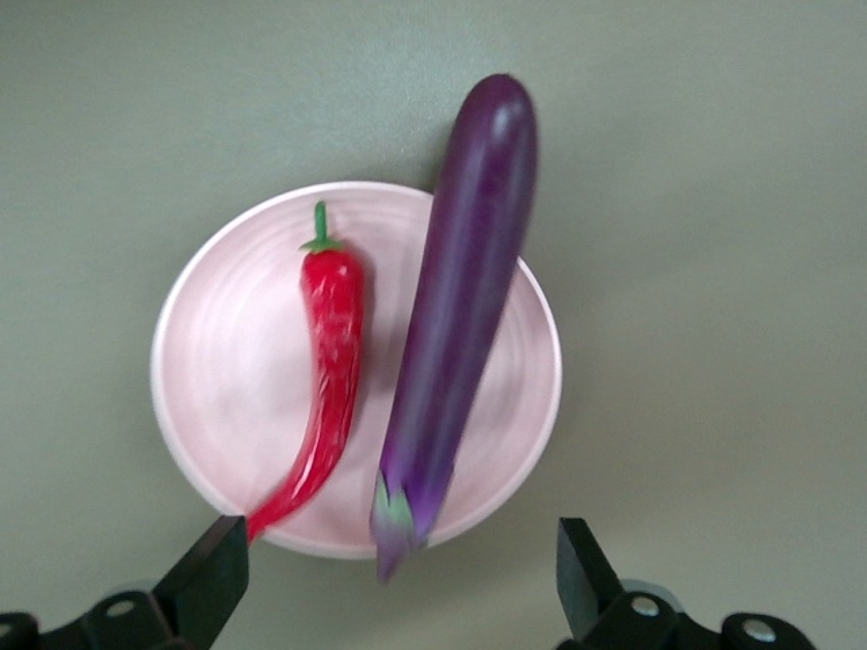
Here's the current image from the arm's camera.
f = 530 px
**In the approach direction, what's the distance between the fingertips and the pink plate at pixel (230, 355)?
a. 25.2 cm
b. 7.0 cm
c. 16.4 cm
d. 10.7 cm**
d

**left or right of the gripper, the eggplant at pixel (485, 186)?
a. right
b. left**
a

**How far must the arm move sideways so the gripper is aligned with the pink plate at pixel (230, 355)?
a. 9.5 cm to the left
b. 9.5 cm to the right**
a

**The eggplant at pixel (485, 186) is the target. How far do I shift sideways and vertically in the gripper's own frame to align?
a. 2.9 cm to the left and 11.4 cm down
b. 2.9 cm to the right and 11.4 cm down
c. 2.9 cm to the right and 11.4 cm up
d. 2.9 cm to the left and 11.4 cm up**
c

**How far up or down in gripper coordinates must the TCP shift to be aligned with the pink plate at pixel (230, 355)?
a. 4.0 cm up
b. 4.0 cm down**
a

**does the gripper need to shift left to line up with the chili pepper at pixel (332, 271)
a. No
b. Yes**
b

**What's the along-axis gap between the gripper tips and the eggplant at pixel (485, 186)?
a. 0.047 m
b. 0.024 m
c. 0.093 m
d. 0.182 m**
a

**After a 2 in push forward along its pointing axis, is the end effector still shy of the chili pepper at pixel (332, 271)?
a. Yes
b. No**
a

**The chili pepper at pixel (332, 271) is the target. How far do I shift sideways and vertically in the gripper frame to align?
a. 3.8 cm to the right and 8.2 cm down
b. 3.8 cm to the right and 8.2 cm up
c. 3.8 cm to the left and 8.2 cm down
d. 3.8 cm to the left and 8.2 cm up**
d

